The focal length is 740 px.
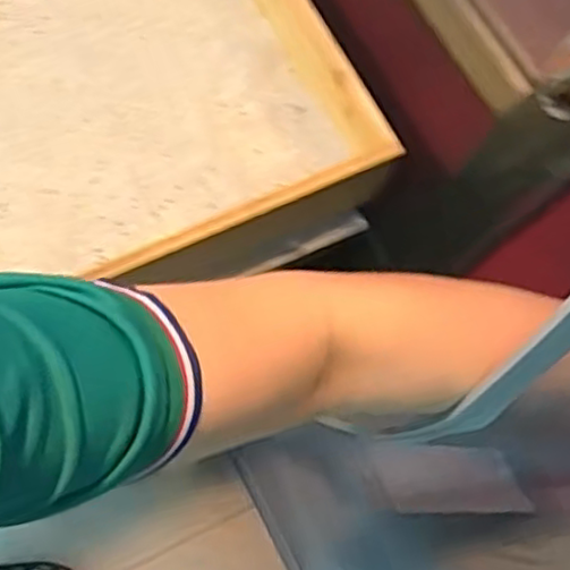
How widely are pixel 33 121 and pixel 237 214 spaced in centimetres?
24.6

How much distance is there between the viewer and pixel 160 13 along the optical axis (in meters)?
0.745

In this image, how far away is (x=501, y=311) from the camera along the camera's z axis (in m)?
0.374

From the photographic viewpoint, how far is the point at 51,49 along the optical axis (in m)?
0.724

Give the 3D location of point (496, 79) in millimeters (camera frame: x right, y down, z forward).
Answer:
(160, -159, 583)

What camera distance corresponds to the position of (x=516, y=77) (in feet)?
1.891

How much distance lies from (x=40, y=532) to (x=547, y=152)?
3.842 feet

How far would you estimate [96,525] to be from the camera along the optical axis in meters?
1.376

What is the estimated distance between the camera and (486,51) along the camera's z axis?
574 mm

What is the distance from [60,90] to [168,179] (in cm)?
14.9

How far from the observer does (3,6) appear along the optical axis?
73.3 cm

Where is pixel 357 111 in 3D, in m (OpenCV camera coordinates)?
(0.064, -0.158, 0.672)

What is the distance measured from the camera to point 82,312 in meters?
0.263

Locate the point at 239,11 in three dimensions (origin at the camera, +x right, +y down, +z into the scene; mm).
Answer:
(-48, -289, 761)

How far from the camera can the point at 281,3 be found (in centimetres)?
71.2
